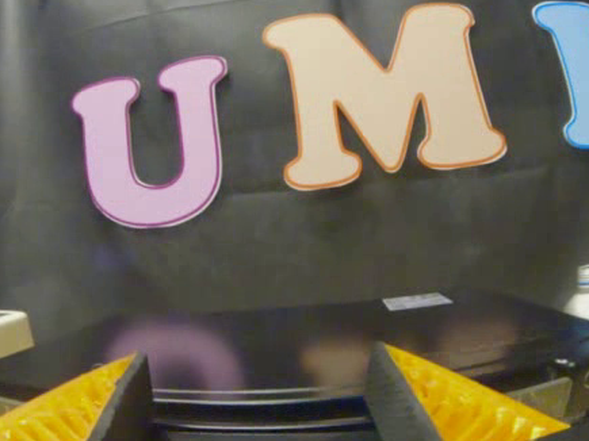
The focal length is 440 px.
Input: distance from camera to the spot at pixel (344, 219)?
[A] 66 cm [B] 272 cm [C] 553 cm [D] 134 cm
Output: A
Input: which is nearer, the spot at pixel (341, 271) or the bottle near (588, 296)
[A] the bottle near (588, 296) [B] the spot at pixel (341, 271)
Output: A
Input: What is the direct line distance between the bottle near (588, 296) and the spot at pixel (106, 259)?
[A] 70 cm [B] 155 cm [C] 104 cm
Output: A
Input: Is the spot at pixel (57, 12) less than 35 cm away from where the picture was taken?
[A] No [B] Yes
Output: A
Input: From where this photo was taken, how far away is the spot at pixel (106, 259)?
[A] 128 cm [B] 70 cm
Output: B
